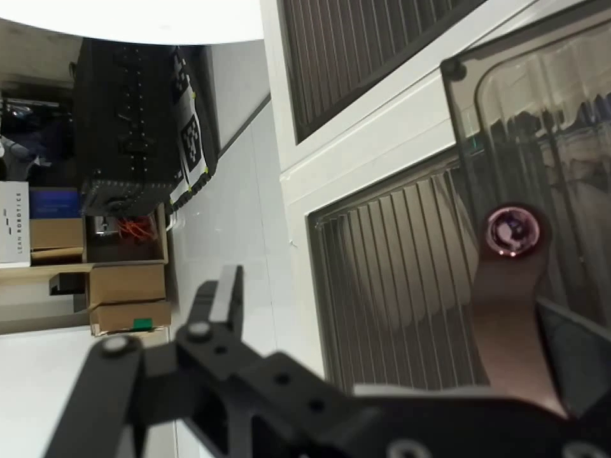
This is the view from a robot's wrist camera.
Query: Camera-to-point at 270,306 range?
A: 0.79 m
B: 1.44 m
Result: B
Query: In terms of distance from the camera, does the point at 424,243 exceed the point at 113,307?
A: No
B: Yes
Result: A
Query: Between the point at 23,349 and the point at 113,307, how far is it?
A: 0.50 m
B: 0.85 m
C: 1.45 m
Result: A
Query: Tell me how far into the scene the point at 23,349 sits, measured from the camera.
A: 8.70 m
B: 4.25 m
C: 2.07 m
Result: C
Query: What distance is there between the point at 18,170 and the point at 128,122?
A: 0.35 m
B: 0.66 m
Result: B
